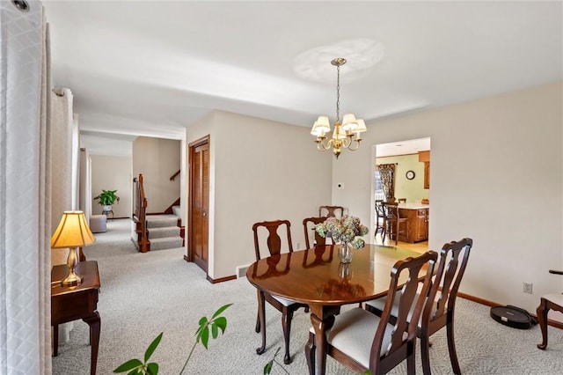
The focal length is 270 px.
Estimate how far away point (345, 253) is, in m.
2.238
